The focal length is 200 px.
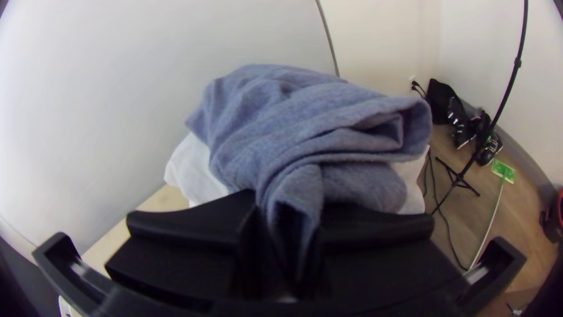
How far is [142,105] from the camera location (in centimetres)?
41.5

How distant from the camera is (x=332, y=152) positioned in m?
0.081

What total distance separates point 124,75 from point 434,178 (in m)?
1.612

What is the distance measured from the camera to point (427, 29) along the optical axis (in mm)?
786

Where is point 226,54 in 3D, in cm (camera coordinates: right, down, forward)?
(-13.9, -20.0, 46.1)

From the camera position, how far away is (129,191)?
50.4 cm

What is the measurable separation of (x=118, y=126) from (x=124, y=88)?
0.351 feet

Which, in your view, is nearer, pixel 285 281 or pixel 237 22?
pixel 285 281

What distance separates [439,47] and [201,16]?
1.415 metres

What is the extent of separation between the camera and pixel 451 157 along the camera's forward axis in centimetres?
104.8

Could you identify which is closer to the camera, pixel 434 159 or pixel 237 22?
pixel 237 22

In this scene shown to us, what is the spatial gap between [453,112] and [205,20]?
1556 millimetres

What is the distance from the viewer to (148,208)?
39.6 cm

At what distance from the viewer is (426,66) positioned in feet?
3.207

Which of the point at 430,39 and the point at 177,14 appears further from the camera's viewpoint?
the point at 430,39

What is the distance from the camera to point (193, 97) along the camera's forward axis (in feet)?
1.574

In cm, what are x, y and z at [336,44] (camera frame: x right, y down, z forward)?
(17.9, -29.4, 59.5)

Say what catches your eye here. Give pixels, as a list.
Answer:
- blue-grey t-shirt (305, 126)
